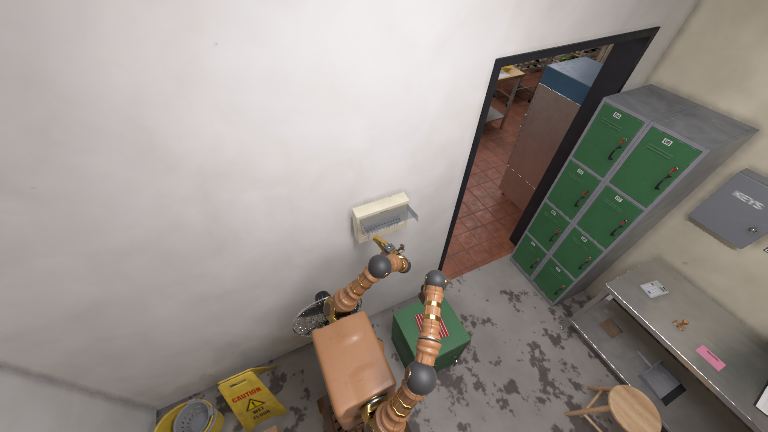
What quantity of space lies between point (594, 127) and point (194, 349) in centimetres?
294.1

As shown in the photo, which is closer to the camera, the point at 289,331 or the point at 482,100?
the point at 482,100

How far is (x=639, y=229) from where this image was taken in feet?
6.607

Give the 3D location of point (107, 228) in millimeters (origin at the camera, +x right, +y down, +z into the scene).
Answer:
(-1026, 46, 1089)

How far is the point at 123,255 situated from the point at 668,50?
122.22 inches

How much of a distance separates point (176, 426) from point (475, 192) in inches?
141.88

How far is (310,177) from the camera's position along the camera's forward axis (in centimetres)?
132.7

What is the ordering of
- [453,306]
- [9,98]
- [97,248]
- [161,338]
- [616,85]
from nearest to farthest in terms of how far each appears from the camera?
[9,98] → [97,248] → [161,338] → [616,85] → [453,306]

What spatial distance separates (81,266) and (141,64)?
87.1cm

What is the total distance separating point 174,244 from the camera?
126.3 cm

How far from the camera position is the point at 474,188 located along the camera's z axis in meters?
3.876

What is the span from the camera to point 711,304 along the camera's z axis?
1970mm

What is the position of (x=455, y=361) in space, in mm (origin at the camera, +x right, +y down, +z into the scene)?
(538, 1094, 2208)

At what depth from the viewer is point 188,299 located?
153.5 centimetres

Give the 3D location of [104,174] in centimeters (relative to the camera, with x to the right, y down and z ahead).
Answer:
(-91.4, -13.6, 96.0)

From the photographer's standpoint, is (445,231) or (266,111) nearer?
(266,111)

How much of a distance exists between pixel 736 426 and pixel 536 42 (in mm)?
2906

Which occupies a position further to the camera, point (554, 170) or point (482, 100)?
point (554, 170)

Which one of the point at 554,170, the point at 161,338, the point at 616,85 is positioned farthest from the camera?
the point at 554,170

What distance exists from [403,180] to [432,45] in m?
0.670

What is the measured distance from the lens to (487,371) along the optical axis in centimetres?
241.7

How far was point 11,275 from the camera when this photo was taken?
3.469ft

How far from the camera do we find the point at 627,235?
1981mm
